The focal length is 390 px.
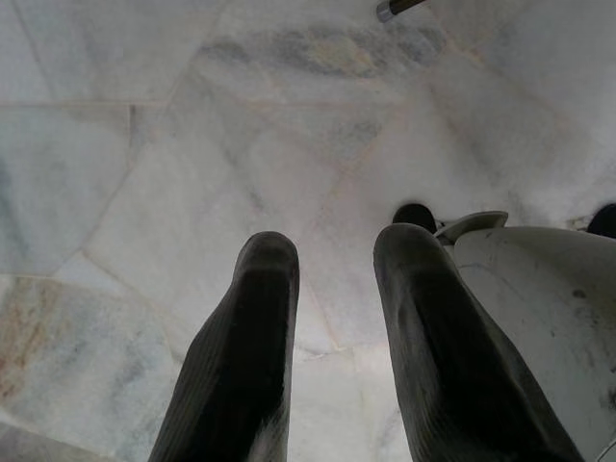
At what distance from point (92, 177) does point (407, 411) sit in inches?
29.18

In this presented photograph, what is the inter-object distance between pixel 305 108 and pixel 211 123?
159 millimetres

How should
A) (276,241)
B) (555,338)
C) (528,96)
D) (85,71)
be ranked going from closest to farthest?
(276,241) → (555,338) → (528,96) → (85,71)

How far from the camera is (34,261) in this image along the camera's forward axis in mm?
717

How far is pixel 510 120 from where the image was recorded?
1.951ft

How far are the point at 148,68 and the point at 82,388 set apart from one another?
0.594 meters

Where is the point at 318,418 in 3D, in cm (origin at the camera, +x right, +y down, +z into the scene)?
(1.2, 32.6, 67.6)

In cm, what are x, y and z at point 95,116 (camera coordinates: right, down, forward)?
(-37.2, -19.5, 67.2)

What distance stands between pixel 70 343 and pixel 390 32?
2.559ft

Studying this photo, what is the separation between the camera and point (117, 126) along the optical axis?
670 millimetres

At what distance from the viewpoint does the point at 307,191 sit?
2.097 ft

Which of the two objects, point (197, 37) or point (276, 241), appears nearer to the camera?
point (276, 241)

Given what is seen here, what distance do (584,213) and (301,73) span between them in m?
0.490

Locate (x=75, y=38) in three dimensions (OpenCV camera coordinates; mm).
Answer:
(-407, -330, 672)

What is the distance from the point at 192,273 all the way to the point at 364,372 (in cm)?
33.9

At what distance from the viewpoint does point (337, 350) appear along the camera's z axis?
65.9 cm

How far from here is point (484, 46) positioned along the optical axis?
59.3 cm

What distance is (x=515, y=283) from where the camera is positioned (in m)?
0.158

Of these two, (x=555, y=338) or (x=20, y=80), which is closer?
(x=555, y=338)

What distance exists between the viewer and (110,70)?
0.664m

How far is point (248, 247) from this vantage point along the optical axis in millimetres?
94

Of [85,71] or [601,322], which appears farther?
[85,71]

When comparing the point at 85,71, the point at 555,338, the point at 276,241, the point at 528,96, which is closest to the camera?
the point at 276,241
